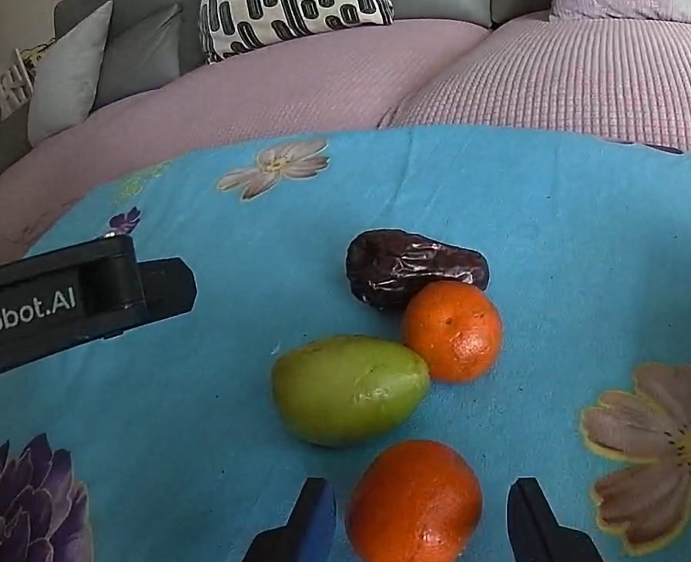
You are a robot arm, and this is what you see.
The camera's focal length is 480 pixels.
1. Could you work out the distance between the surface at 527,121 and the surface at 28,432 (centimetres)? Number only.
39.8
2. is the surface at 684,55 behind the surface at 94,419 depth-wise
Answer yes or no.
Yes
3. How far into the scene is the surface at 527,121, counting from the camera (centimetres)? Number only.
33.5
